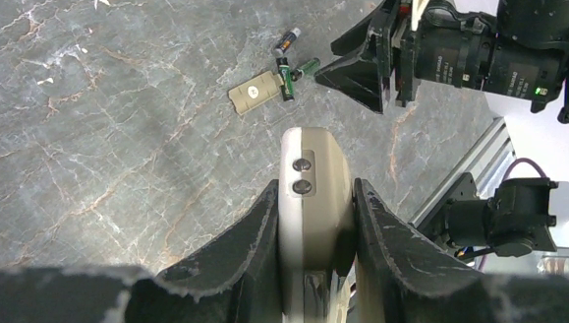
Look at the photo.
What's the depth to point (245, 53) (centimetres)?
Roughly 39.2 cm.
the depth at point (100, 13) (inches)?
It's about 12.3 in away.
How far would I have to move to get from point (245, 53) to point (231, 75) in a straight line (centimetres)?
Best guess: 2.8 cm.
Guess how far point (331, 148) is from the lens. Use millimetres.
The depth is 124 mm.
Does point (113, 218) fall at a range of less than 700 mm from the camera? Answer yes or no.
Yes
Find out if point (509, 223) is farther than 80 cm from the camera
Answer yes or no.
No
